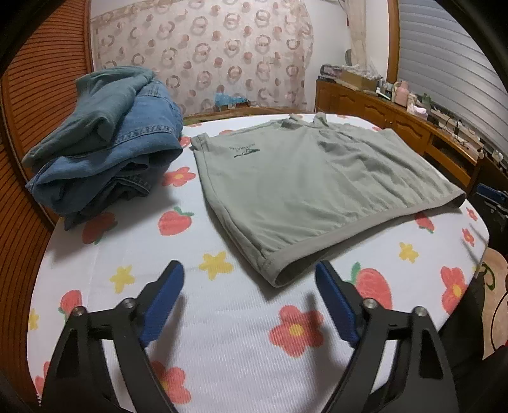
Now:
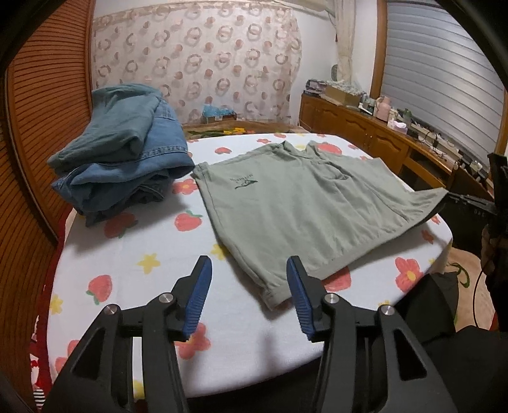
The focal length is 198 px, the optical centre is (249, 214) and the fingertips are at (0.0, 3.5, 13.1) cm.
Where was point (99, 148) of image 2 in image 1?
[66, 137]
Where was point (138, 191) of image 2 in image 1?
[117, 185]
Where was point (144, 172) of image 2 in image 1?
[115, 162]
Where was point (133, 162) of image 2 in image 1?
[104, 150]
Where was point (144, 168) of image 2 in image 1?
[116, 156]
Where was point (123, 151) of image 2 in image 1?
[91, 137]
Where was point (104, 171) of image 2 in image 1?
[71, 164]
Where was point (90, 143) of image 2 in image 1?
[58, 133]
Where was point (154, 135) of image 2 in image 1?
[134, 115]
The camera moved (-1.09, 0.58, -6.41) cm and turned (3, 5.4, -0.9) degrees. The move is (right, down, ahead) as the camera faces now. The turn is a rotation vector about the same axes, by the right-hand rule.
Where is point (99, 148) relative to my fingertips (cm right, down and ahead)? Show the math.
Match in image 1: (66, 137)
Lens distortion: too large to triangulate
Depth ≈ 16.2 cm
Right of the camera ≈ -16.5 cm
Down from the camera ≈ -7.3 cm
Offset = (right, down, depth) - fingertips = (-16.5, -7.3, 16.2) - (0.0, 3.5, 13.1) = (-16.5, -10.8, 3.1) cm
Is that point where the fingertips would close? no
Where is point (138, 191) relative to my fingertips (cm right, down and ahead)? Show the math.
Match in image 1: (117, 185)
Lens distortion: too large to triangulate
Depth ≈ 22.9 cm
Right of the camera ≈ -14.5 cm
Down from the camera ≈ -3.1 cm
Offset = (right, down, depth) - fingertips = (-14.5, -3.1, 22.9) - (0.0, 3.5, 13.1) = (-14.5, -6.6, 9.8) cm
Is that point where the fingertips would close? no
